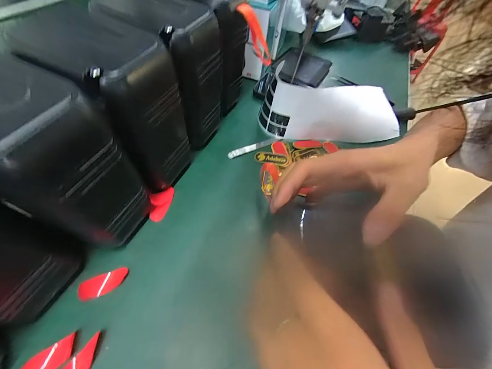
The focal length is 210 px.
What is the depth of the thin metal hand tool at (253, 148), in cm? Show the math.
Edge pixels: (227, 157), (278, 138)
Physical span across the line of sight: about 8.3 cm
Span in the image = sqrt((278 - 227)^2 + (157 - 138)^2) = 54 px
Depth = focal length * physical span / span in the image = 210 * 8.3 / 54 = 32.3 cm
